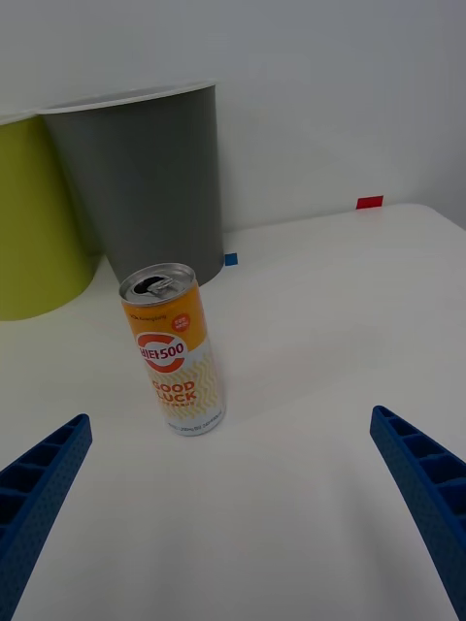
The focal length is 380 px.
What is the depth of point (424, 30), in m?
0.504
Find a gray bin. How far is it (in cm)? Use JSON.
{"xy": [146, 179], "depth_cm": 40.7}
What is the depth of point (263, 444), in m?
0.294
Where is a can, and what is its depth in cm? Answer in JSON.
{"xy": [175, 351], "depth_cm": 25.6}
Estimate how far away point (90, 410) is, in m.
0.350
